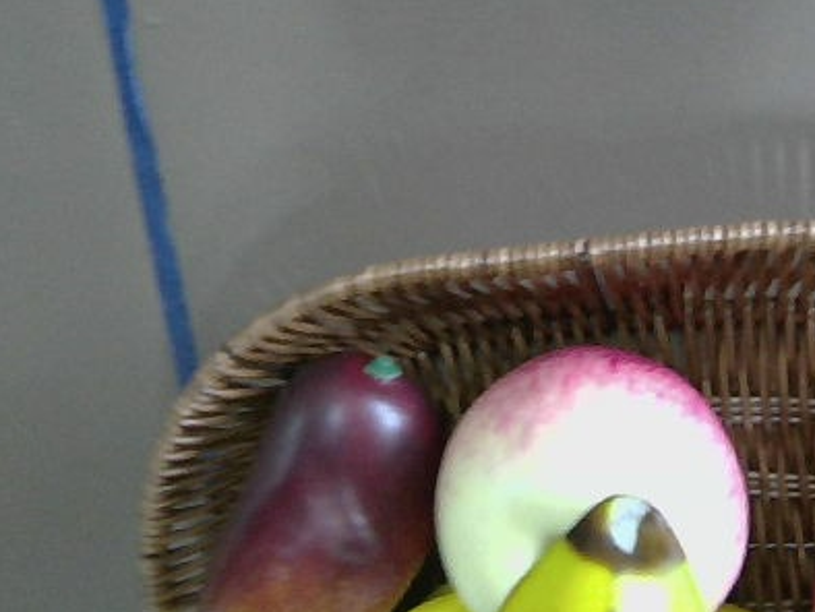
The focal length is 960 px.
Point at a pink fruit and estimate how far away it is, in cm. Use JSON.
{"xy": [588, 424], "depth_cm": 23.5}
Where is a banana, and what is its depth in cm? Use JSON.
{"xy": [607, 610], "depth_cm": 14.1}
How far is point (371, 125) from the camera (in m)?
0.298
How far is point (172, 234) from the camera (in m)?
0.321
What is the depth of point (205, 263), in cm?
32.1
